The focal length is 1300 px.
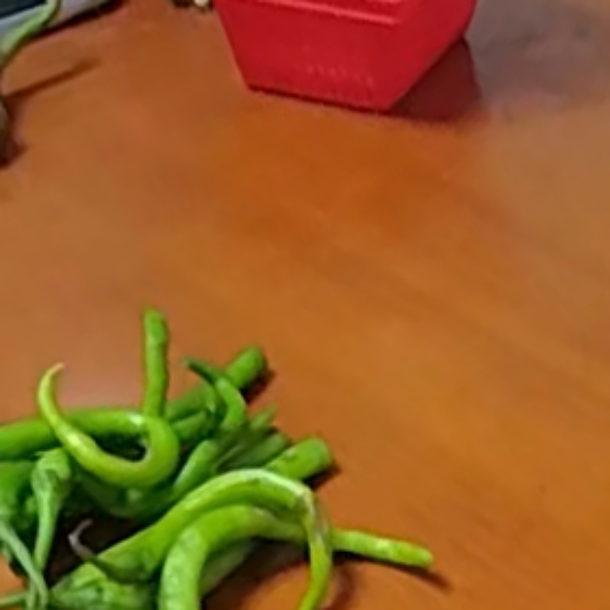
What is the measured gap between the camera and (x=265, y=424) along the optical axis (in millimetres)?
455

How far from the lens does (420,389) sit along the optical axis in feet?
1.61

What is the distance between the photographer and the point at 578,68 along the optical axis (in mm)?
735

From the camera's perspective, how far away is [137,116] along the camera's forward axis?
0.69m

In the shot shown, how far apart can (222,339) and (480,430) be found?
11.7 centimetres

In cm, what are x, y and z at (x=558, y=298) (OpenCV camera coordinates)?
(10.6, -0.3, 54.0)

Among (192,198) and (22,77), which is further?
(22,77)

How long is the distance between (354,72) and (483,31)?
13.3cm

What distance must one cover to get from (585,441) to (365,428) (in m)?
0.08

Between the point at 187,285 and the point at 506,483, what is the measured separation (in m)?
0.18

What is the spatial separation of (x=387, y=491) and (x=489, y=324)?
0.10 metres

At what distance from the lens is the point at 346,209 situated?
1.968 ft

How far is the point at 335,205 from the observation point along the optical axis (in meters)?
0.60

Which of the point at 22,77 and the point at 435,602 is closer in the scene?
the point at 435,602

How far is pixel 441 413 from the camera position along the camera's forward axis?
18.89 inches

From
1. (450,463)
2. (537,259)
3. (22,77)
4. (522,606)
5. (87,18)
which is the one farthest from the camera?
(87,18)

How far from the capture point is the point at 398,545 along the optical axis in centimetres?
41.3

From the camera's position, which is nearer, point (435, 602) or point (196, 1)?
point (435, 602)

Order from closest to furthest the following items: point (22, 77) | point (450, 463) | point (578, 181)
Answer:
1. point (450, 463)
2. point (578, 181)
3. point (22, 77)

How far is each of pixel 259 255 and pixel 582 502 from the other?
7.71 inches

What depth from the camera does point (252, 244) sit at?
57.6 cm

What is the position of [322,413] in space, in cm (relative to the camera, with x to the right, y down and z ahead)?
(0.7, 4.0, 48.4)

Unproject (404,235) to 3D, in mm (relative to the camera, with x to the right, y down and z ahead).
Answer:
(45, -31, 583)
